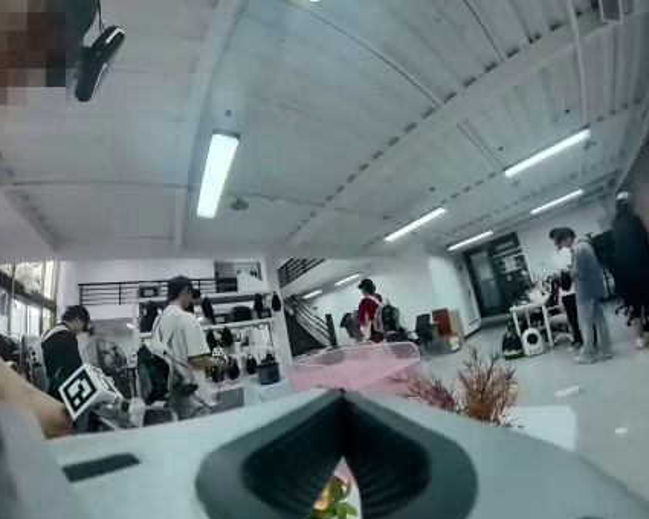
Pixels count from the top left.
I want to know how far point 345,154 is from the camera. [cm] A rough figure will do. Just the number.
244
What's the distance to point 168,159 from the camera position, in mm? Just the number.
1960
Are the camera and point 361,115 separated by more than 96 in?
Nope
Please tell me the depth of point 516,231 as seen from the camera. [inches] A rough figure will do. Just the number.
178
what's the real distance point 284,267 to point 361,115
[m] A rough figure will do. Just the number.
5.14
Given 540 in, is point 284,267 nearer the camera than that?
Yep
